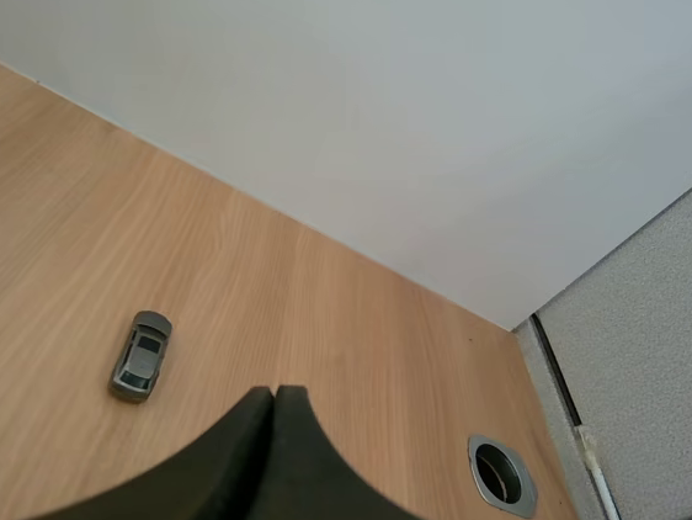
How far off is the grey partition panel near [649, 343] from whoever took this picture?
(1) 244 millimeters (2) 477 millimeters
(2)
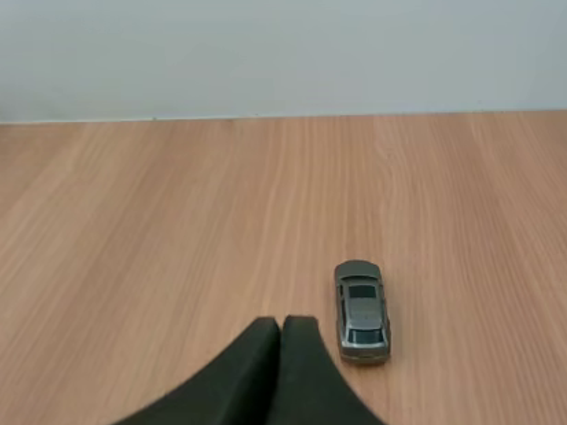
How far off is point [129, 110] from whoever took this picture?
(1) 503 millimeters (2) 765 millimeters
(1)
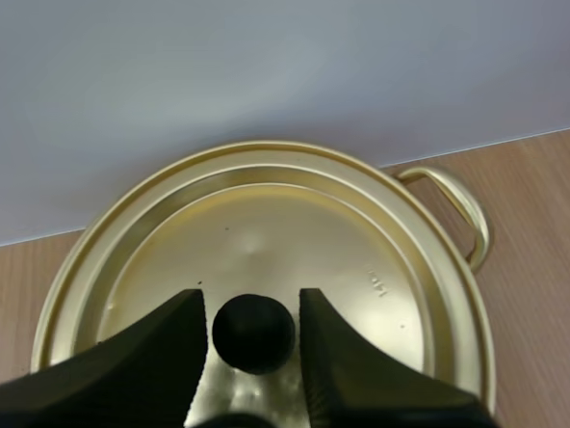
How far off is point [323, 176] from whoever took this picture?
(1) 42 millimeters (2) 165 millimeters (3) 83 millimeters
(2)
